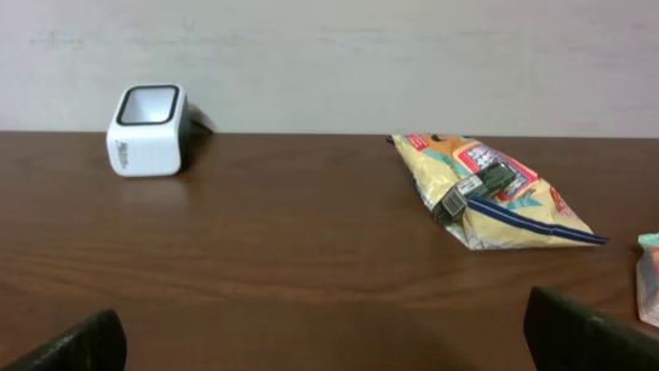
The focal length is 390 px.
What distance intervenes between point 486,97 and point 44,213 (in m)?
0.59

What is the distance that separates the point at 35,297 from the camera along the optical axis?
0.32 metres

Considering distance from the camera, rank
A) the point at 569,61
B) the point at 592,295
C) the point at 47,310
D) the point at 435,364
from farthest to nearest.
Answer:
the point at 569,61 → the point at 592,295 → the point at 47,310 → the point at 435,364

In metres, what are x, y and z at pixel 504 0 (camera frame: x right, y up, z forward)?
(0.226, 0.239, 0.517)

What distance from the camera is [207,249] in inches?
14.84

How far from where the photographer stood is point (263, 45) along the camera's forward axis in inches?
21.48

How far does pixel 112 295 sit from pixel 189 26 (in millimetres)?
377

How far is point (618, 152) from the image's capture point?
0.57m

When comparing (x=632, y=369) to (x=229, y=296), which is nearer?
(x=632, y=369)

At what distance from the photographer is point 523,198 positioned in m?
0.38

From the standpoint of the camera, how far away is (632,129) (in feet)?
1.99

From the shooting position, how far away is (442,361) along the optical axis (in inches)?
10.88

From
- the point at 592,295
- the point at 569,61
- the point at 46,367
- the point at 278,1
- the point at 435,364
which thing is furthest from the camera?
the point at 569,61

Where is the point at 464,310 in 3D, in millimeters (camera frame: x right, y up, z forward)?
(108, -100, 317)

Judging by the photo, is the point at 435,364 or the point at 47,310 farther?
the point at 47,310

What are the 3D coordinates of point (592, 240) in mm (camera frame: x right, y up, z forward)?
(239, -50, 364)

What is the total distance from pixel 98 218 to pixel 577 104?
65.6 cm

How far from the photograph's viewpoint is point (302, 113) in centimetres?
59.6

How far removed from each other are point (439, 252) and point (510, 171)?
104 millimetres

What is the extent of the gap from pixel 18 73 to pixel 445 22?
2.060 feet

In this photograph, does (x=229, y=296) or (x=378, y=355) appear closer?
(x=378, y=355)

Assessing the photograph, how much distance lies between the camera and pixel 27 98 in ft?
1.94

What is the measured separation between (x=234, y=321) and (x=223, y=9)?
413 mm
